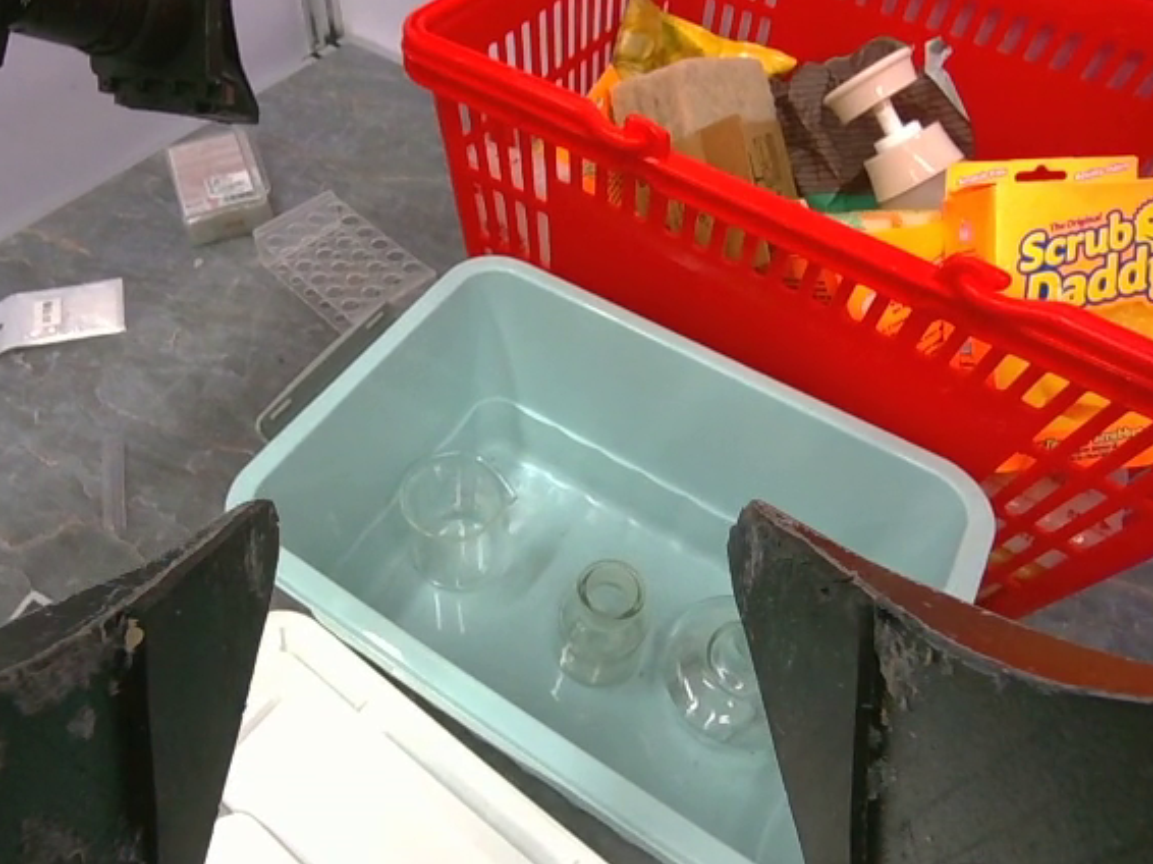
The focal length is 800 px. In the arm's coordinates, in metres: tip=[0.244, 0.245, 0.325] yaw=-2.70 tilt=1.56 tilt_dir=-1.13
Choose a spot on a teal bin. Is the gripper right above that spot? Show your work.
Teal bin: at (630, 439)
Going straight down, the gripper lands at: (503, 849)
Error right in the picture ≈ 0.076 m
Error up in the picture ≈ 0.204 m
Picture right, in the arm's axes = (cos(yaw), sin(yaw)) = (cos(-2.70), sin(-2.70)) = (-0.904, -0.427)
Picture up, in the arm's axes = (-sin(yaw), cos(yaw)) = (0.427, -0.904)
Move = error right · picture right + error up · picture up = 0.076 · (-0.904, -0.427) + 0.204 · (0.427, -0.904) = (0.018, -0.217) m
Goal = tip + move = (0.244, 0.245) + (0.018, -0.217) = (0.262, 0.028) m
Distance to move = √(0.018² + (-0.217)²) = 0.218 m
Lined up (within 0.02 m)? 0.218 ≥ 0.02, so no
